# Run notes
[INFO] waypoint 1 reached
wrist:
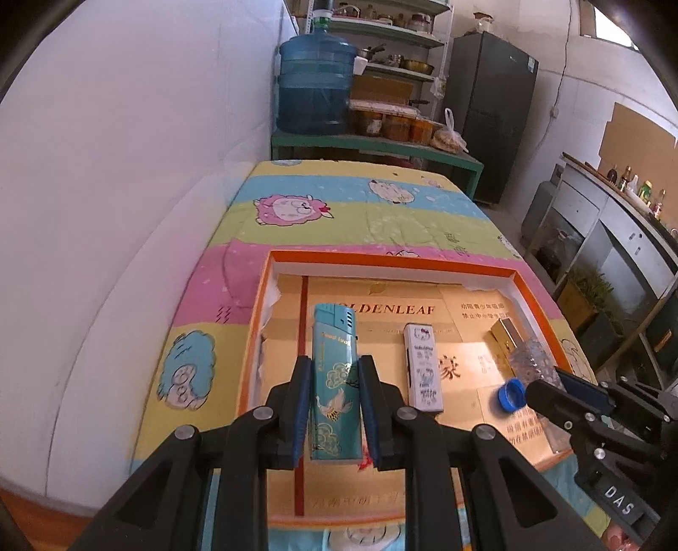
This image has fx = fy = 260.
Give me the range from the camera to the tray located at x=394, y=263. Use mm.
~264 mm

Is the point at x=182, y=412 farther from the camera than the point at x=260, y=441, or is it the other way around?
the point at x=182, y=412

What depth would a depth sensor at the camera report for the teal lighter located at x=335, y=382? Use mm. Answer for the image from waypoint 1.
~113 mm

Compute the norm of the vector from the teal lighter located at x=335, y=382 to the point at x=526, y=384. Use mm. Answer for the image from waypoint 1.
~120 mm

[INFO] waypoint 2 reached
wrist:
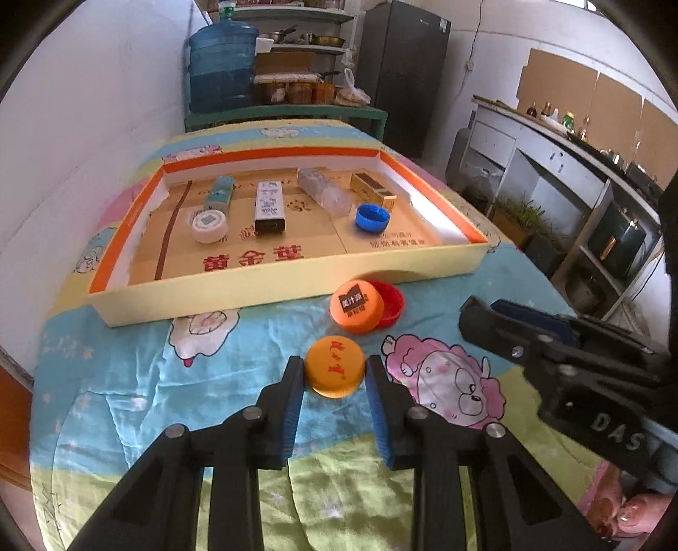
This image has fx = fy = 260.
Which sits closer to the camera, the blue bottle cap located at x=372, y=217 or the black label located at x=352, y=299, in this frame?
the black label

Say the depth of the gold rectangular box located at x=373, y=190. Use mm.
~248 mm

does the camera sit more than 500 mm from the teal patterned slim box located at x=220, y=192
nope

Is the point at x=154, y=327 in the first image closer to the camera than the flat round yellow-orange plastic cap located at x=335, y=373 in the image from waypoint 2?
nope

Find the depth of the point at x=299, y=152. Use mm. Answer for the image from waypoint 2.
~297 mm

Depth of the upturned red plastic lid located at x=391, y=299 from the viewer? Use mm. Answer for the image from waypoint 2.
~163 mm

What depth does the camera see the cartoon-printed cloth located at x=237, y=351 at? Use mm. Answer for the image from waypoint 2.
~134 mm

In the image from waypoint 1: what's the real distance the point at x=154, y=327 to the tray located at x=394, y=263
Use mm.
~244 mm

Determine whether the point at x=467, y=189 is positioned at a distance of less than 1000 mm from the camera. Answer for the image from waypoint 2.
nope

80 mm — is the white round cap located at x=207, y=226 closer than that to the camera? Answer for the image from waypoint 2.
nope

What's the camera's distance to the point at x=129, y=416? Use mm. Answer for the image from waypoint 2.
~95 mm

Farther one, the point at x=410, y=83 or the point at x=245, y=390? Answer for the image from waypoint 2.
the point at x=410, y=83

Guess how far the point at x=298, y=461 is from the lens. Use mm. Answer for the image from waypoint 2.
~101 mm

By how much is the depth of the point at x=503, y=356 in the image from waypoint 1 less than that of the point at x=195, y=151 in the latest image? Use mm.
166 mm

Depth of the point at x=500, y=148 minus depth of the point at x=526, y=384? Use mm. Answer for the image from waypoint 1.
~1373 mm

